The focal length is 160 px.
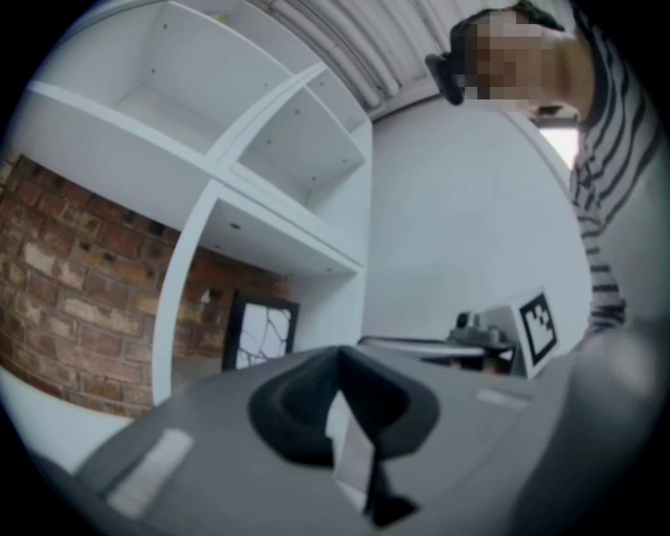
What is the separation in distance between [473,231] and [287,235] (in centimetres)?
62.6

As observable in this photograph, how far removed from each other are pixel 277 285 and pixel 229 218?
0.368 metres

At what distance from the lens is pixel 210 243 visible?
0.828 feet

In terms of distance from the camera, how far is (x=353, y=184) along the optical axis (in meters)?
0.417

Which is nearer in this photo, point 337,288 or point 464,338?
point 464,338

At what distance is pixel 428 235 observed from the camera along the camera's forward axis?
569 mm

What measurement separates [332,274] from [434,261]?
412mm

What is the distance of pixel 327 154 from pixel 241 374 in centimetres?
51.3

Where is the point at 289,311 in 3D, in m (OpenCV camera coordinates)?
(-0.076, 0.075, 0.248)

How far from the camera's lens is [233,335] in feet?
0.557

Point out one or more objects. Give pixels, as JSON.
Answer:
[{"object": "brick wall", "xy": [63, 305]}]

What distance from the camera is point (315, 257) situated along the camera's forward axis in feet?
0.847

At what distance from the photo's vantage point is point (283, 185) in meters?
0.471

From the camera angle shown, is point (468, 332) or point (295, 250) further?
point (295, 250)

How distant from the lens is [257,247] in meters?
0.247

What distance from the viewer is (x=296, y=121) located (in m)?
0.313

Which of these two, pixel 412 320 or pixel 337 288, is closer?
pixel 337 288

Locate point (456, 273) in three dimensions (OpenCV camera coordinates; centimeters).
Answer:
(41.4, 2.7, 46.3)
